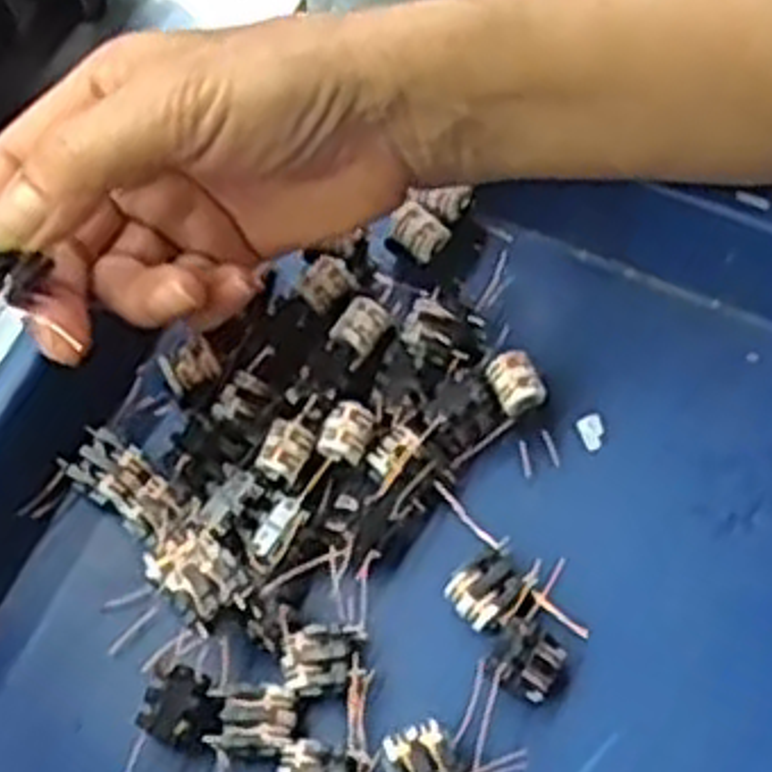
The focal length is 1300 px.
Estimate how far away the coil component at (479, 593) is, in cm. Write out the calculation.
Opposite edges: (457, 617), (520, 566)
True span ≈ 2.4 cm
Span in pixels = √((520 - 457)² + (617 - 566)²) = 81 px
Depth = focal length × true span / span in pixels = 1300 × 2.4 / 81 = 38.5 cm
